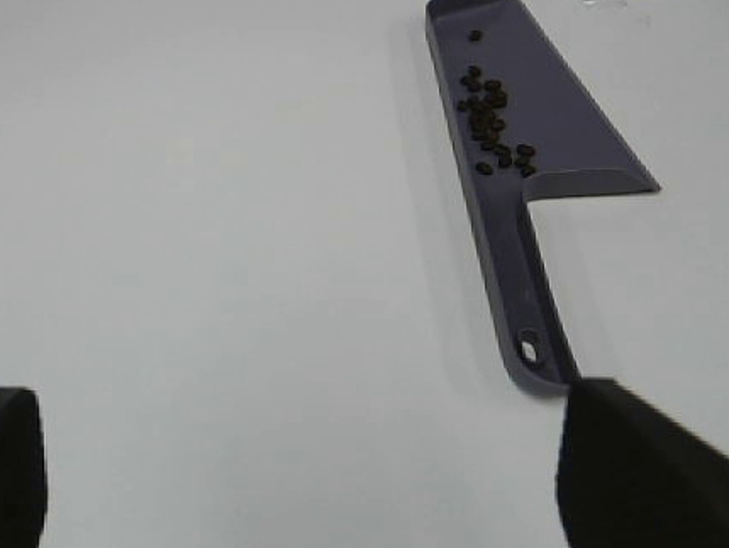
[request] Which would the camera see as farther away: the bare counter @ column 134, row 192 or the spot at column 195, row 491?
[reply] The bare counter @ column 134, row 192, I'd say.
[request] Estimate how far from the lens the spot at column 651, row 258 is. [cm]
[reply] The depth is 48.0 centimetres.
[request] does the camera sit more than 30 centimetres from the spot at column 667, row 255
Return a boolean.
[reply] True
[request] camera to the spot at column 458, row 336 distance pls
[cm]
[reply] Somewhere near 44.1 centimetres.
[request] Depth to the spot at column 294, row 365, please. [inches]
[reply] About 16.8 inches.
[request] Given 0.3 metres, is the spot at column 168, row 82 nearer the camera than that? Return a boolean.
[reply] False
